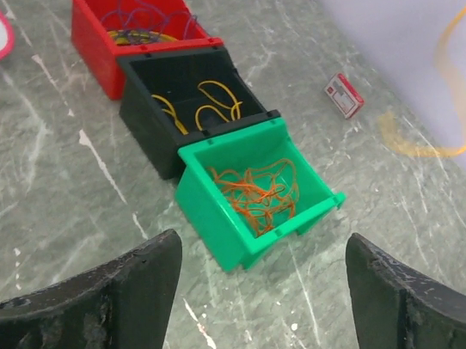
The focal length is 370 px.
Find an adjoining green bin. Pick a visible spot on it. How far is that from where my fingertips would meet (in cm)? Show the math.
Where the fingertips would meet: at (262, 237), depth ≈ 14.9 cm
Adjoining green bin: at (252, 148), depth ≈ 42.3 cm
Forward = object depth - fingertip depth = 42.3 - 14.9 = 27.4 cm
Right of the fingertips ≈ -2.3 cm
Down from the fingertips ≈ -6.9 cm
Distance = sqrt(forward^2 + right^2 + down^2) = sqrt(27.4^2 + (-2.3)^2 + (-6.9)^2) = 28.3 cm
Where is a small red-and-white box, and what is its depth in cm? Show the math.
Pixel: (340, 90)
Opposite edges: (331, 80), (356, 111)
Size in pixels = sqrt((356 - 331)^2 + (111 - 80)^2) = 40 px
True size ≈ 7.1 cm
Depth = focal length * true size / size in pixels = 370 * 7.1 / 40 = 65.7 cm
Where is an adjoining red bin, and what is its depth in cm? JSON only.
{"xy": [107, 70], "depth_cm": 40.2}
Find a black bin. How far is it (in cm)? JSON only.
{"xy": [168, 73], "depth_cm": 42.2}
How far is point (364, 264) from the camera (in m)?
0.120
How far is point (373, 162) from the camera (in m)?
0.602
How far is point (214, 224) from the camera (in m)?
0.358
